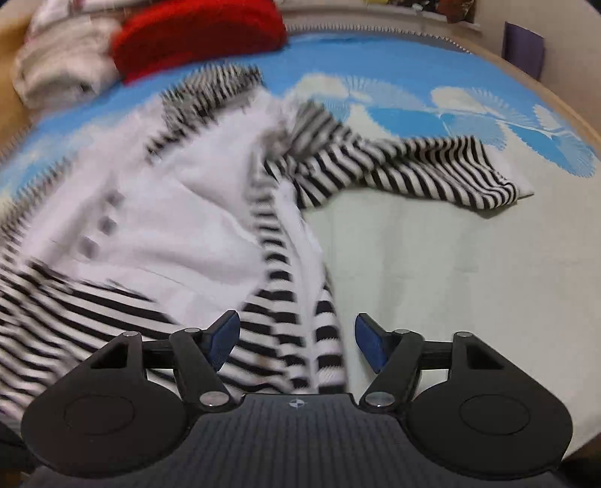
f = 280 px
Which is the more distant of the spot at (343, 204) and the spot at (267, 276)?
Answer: the spot at (343, 204)
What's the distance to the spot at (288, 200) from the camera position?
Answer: 265 mm
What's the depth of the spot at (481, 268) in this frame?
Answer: 223 mm
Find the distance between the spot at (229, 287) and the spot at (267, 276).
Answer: 31 mm
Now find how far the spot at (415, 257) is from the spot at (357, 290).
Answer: 64 mm
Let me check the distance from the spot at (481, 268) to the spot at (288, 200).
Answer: 196 mm
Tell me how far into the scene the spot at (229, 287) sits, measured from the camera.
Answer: 211 mm
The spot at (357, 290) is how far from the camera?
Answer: 218 mm
